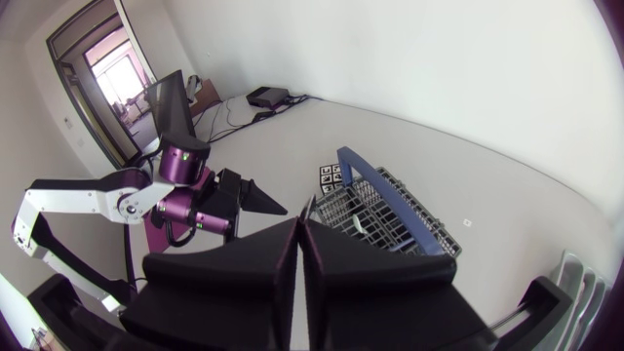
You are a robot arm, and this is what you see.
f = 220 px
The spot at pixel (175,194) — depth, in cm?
26.4 centimeters.
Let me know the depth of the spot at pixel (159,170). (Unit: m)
0.245 meters.
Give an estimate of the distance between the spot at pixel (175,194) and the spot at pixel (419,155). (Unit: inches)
22.2 inches.
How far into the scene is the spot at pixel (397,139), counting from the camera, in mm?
611 millimeters.
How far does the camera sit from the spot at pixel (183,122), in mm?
811 millimeters.
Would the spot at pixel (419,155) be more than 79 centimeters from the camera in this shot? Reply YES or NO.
NO.
